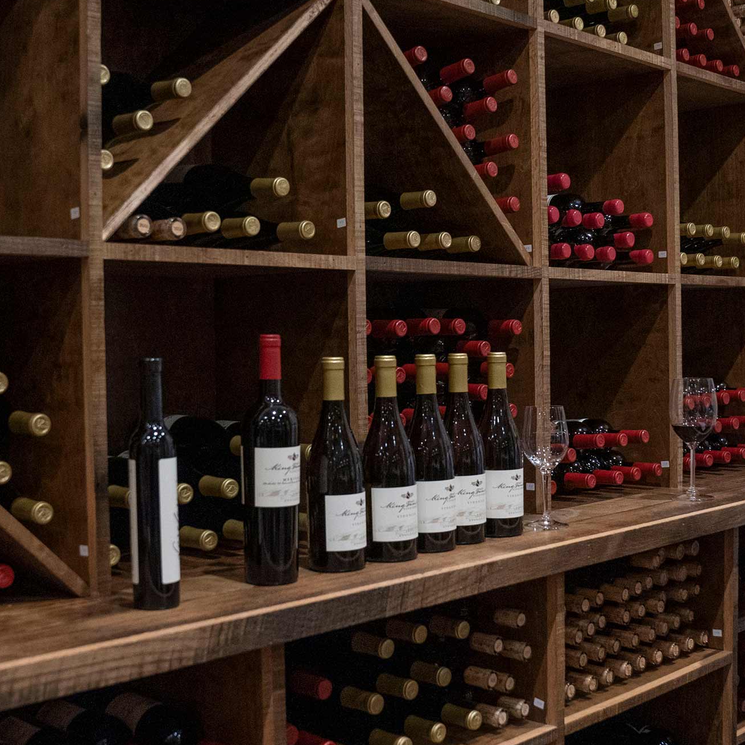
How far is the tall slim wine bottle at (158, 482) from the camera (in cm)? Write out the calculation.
Edges: (149, 356), (157, 608)
True span ≈ 35.0 cm
Span in the image = sqrt((157 - 149)^2 + (608 - 356)^2) = 252 px
Focal length ≈ 1060 px
Depth = focal length * true span / span in the image = 1060 * 35.0 / 252 = 147.2 cm
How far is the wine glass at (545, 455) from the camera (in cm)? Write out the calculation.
Edges: (543, 406), (543, 530)
True span ≈ 25.3 cm
Span in the image = 530 - 406 = 124 px
Depth = focal length * true span / span in the image = 1060 * 25.3 / 124 = 216.3 cm
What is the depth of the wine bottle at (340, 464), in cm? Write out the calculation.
Edges: (332, 357), (338, 571)
True span ≈ 36.1 cm
Span in the image = sqrt((338 - 332)^2 + (571 - 357)^2) = 214 px
Depth = focal length * true span / span in the image = 1060 * 36.1 / 214 = 178.8 cm
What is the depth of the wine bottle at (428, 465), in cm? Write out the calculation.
Edges: (422, 354), (440, 552)
True span ≈ 36.6 cm
Span in the image = sqrt((440 - 422)^2 + (552 - 354)^2) = 199 px
Depth = focal length * true span / span in the image = 1060 * 36.6 / 199 = 195.0 cm
